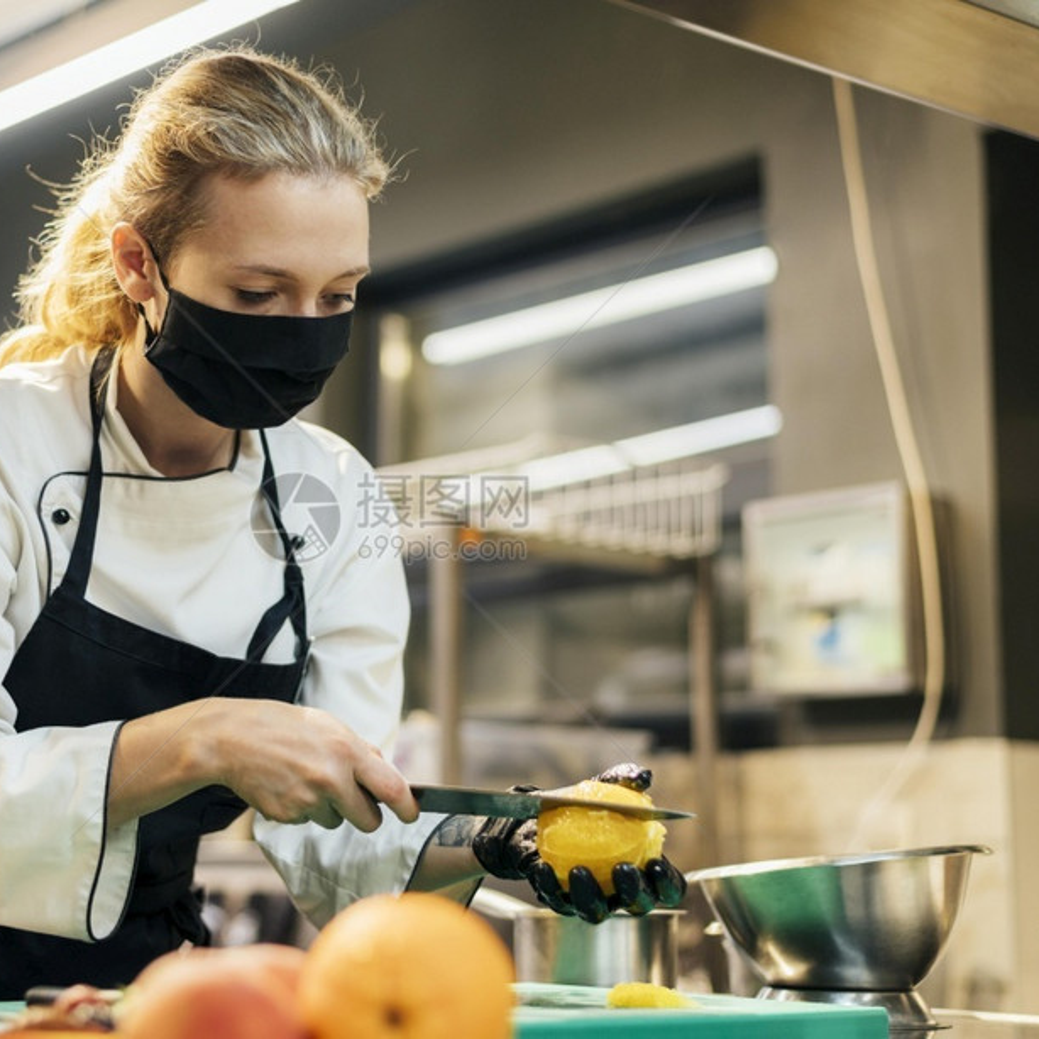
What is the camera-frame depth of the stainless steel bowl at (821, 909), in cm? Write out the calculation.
Edges: (688, 877), (991, 852)
Physical span parallel to the image plane: about 22.1 cm
Span in pixels = sqrt((991 - 688)^2 + (877 - 852)^2) = 304 px
Focal length: about 1580 px
Distance from the camera = focal length * physical span / span in pixels = 1580 * 22.1 / 304 = 114.9 cm
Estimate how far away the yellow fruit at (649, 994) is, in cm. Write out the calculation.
Edges: (606, 1003), (694, 1004)
Physical span parallel to the image plane: about 5.3 cm
Span in pixels = sqrt((694 - 606)^2 + (1004 - 1003)^2) = 88 px
Distance from the camera = focal length * physical span / span in pixels = 1580 * 5.3 / 88 = 95.2 cm
